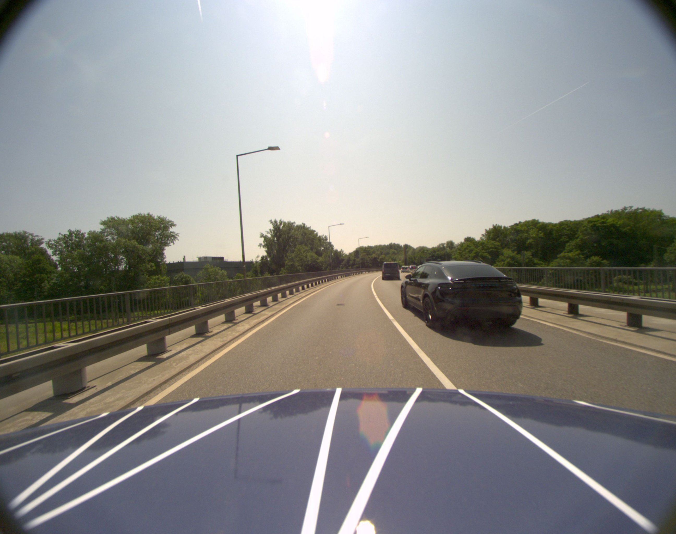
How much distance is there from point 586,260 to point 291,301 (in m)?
100

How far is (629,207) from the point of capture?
255 feet

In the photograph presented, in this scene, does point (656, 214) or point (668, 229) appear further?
point (668, 229)

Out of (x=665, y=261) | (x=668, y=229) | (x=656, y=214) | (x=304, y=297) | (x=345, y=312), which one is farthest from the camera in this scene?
(x=668, y=229)

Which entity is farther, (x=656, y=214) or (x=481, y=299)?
(x=656, y=214)

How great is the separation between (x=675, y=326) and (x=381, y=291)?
11.7 metres

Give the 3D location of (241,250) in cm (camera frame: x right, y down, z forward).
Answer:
(-580, -110, 1405)

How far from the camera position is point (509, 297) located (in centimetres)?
391

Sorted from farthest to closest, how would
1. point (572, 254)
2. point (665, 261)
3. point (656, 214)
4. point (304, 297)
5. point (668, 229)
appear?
point (668, 229)
point (656, 214)
point (665, 261)
point (572, 254)
point (304, 297)

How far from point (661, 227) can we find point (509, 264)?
148ft

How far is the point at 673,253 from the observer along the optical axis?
6201 centimetres

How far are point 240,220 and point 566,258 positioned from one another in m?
86.1

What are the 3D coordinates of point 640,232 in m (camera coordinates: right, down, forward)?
(99.03, -12.21, 77.94)

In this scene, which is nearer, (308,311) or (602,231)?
(308,311)

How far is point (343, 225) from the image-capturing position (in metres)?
40.2

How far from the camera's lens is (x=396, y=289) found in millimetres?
16457

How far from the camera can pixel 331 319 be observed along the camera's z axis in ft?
24.9

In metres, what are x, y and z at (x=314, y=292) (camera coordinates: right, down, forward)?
(-1.60, 1.51, 15.44)

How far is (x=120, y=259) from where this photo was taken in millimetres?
76345

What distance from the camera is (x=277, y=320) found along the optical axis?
25.3ft

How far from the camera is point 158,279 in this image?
76.1 m

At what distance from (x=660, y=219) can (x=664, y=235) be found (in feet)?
36.3

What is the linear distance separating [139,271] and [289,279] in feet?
279
